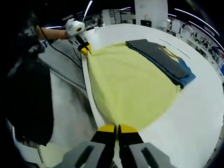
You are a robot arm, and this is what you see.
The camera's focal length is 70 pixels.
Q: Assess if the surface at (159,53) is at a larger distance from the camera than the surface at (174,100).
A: yes
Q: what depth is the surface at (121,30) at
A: ~58.9 centimetres
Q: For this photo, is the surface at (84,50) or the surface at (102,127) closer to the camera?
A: the surface at (102,127)
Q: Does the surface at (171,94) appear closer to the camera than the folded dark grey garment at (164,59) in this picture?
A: yes
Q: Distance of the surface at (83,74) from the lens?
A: ~24.6 centimetres
